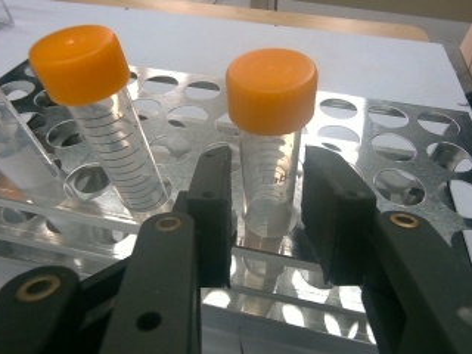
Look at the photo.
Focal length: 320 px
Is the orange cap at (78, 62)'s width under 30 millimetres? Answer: Yes
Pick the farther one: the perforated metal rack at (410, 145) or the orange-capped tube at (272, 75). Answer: The perforated metal rack
